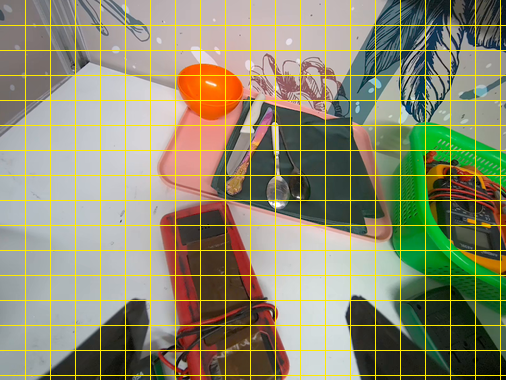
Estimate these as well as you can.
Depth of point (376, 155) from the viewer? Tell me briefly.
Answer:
That's 0.460 m.
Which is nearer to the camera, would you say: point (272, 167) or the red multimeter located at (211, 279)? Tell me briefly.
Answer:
Should be the red multimeter located at (211, 279).
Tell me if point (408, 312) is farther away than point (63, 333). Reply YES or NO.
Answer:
YES.
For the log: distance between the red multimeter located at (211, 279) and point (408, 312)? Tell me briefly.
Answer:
About 0.260 m apart.
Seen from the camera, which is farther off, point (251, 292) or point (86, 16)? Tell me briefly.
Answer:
Point (86, 16), I'd say.
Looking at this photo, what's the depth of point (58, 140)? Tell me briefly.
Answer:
Its depth is about 0.308 m.
